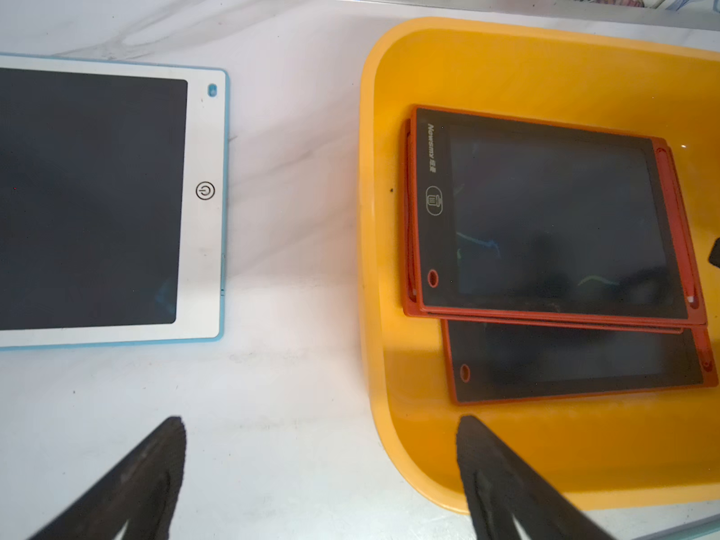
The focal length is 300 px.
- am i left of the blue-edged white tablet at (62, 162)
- no
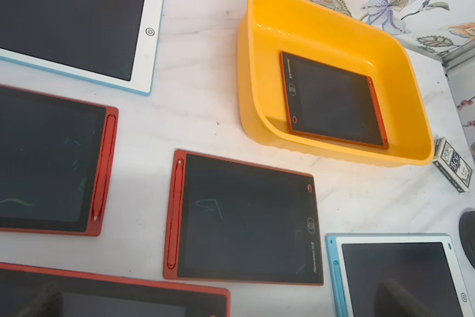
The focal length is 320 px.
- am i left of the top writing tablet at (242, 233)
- yes
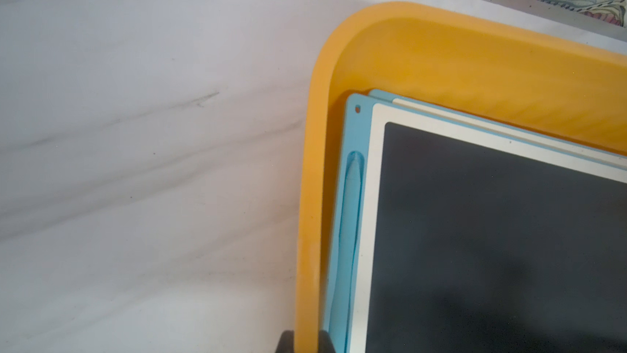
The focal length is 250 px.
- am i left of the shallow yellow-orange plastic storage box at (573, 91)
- yes
